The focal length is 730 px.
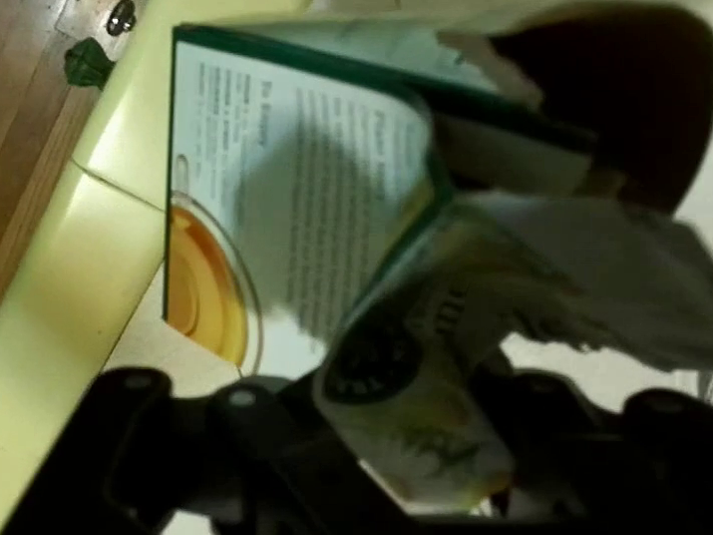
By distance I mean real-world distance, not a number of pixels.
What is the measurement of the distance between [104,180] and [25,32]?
916 mm

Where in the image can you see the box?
[282,174]

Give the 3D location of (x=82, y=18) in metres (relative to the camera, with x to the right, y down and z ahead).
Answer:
(-0.412, -0.375, 1.069)

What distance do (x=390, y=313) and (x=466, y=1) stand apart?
208 mm

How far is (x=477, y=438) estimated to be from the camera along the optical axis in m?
0.12

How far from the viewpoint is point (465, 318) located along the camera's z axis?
0.13 metres

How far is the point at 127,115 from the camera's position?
0.29 m

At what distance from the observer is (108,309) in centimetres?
32.7

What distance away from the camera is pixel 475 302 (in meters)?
0.13

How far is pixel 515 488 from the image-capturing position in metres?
0.12

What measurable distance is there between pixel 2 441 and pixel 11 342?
6.0cm

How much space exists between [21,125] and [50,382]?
92.2 centimetres

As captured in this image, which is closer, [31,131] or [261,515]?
[261,515]

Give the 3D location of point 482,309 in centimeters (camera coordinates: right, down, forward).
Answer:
(2.1, 0.7, 12.7)

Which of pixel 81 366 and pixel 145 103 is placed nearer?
pixel 145 103

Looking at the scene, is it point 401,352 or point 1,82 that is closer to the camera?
point 401,352

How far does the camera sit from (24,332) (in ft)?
1.06

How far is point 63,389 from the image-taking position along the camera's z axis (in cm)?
34.2
